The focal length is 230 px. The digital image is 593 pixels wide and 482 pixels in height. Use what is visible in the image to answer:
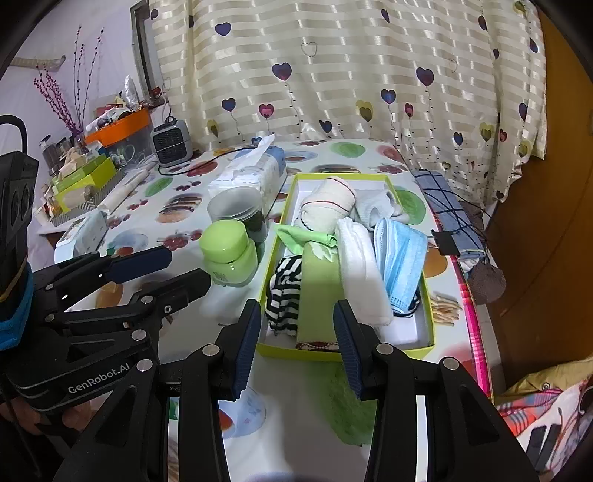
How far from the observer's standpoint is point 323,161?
470 millimetres

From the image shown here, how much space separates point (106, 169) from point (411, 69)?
1080mm

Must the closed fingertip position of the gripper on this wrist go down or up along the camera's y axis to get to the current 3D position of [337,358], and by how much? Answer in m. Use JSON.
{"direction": "down", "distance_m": 0.052}

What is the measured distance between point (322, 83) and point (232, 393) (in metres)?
0.74

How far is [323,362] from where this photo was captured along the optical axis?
182mm

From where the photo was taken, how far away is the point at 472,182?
0.67 m

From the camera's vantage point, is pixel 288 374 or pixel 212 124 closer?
pixel 288 374

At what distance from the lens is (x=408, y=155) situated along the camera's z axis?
26.60 inches

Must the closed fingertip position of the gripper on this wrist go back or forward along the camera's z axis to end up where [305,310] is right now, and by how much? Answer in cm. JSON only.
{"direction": "forward", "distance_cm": 5.6}

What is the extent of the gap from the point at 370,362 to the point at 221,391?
0.05 meters

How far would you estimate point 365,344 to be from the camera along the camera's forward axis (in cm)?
8.4

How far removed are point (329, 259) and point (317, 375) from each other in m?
0.11

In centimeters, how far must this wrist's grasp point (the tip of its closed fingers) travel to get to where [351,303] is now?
5.3

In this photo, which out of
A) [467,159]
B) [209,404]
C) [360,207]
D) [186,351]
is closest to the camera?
[209,404]

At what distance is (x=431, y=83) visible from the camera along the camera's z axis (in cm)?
48.3

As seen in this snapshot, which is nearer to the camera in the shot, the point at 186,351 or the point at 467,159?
the point at 186,351

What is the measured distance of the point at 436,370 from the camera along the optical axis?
0.214 ft

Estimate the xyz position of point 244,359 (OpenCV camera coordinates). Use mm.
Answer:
(-19, 42, 78)

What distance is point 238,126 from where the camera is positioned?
0.66m

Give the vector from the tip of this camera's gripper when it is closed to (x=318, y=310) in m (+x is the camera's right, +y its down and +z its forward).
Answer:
(0.018, 0.014, 0.050)

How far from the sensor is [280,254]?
25.8 cm

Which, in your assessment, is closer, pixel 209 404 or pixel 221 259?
pixel 209 404

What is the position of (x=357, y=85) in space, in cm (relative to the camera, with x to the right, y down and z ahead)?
(19.2, -49.9, 54.7)

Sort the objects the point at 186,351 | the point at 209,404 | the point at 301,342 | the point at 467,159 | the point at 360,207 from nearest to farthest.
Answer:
the point at 209,404
the point at 301,342
the point at 186,351
the point at 360,207
the point at 467,159

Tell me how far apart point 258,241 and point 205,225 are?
0.367 feet

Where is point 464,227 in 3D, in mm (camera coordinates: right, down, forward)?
(502, -64, 538)
